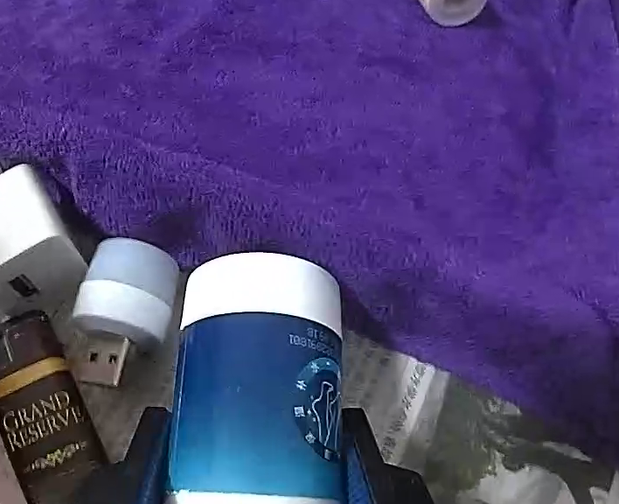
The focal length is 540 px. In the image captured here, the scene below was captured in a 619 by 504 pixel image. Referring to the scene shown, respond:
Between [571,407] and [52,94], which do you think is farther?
[52,94]

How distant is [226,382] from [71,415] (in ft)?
0.145

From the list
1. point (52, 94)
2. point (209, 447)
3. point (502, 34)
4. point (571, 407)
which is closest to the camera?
point (209, 447)

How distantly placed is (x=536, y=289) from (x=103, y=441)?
0.105 metres

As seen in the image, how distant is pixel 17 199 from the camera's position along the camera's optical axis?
12.0 centimetres

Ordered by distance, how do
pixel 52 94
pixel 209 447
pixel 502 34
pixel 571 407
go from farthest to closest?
pixel 502 34
pixel 52 94
pixel 571 407
pixel 209 447

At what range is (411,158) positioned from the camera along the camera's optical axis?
16.6cm

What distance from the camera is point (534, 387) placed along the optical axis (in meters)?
0.116

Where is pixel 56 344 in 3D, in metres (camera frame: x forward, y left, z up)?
(0.120, 0.062, -0.022)

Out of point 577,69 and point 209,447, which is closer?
point 209,447

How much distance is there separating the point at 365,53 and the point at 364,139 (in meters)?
0.045

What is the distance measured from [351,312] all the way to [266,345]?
0.033m

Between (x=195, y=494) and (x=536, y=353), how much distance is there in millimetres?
75

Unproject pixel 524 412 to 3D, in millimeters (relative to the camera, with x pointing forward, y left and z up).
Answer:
(130, -58, -41)

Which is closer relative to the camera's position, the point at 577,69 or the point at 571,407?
the point at 571,407

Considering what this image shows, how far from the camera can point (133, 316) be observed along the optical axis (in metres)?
0.115

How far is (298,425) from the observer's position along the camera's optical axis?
0.303 feet

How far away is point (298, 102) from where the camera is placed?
175 millimetres

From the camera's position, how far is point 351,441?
10.0 centimetres

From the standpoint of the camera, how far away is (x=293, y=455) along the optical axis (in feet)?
0.292

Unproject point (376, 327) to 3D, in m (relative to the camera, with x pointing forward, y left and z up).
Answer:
(0.126, -0.016, -0.018)

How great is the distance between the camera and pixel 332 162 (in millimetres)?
162

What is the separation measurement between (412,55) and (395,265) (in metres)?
0.118
